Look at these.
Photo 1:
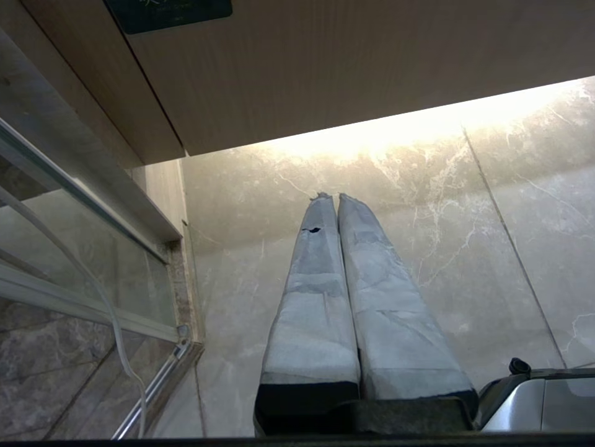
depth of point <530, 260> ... 696 millimetres
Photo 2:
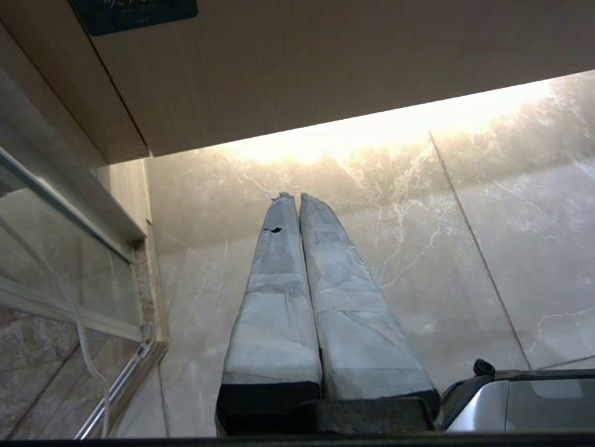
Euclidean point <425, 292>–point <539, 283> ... 199 millimetres
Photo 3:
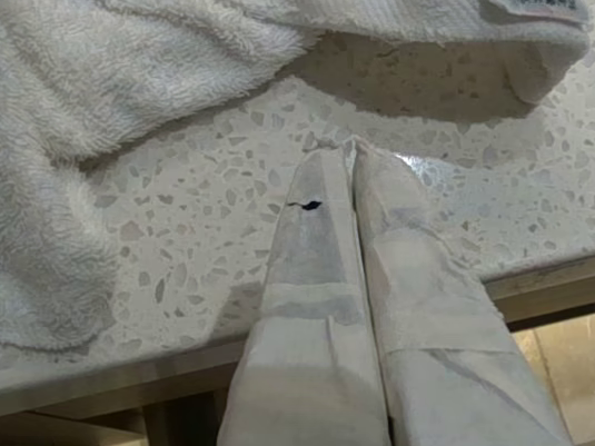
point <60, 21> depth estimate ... 178 millimetres
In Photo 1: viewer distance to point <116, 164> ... 438 millimetres
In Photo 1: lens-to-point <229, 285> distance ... 688 millimetres
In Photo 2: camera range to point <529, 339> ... 680 millimetres
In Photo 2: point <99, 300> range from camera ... 459 millimetres
